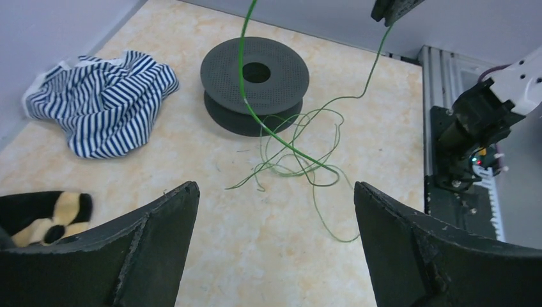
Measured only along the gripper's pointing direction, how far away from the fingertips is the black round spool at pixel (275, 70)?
Around 14.5 inches
